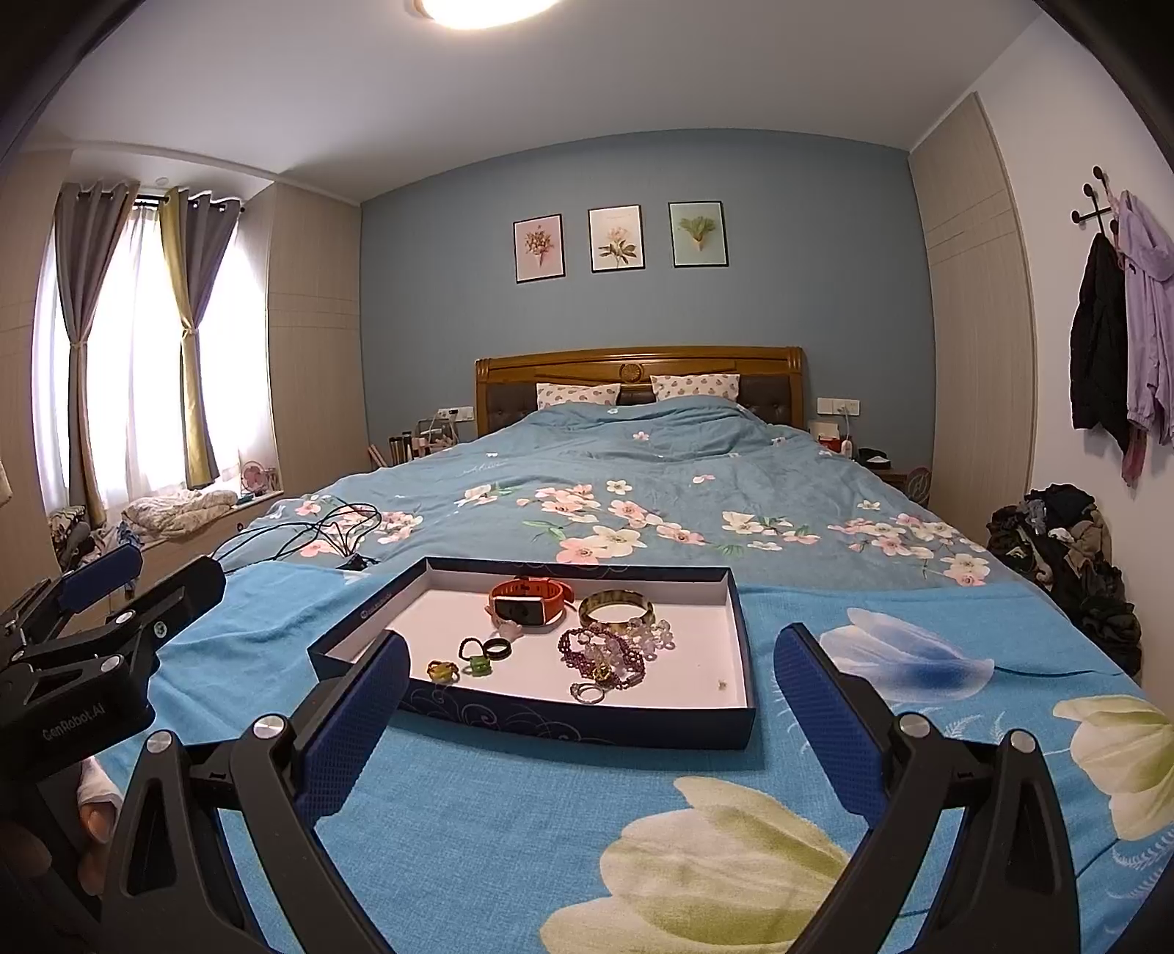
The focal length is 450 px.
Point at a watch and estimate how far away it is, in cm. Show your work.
Position in the image: (527, 601)
Edge pixels: (489, 602), (569, 602)
Size in pixels = 569 - 489 = 80 px
Actual size: about 6.8 cm
Depth = focal length * actual size / size in pixels = 450 * 6.8 / 80 = 38.2 cm
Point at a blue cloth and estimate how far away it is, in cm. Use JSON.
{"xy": [462, 836], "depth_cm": 16.8}
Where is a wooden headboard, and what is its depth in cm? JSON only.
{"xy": [772, 372], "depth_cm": 208.9}
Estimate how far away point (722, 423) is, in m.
1.84
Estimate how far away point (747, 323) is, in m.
2.13
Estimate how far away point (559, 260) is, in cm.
225.8
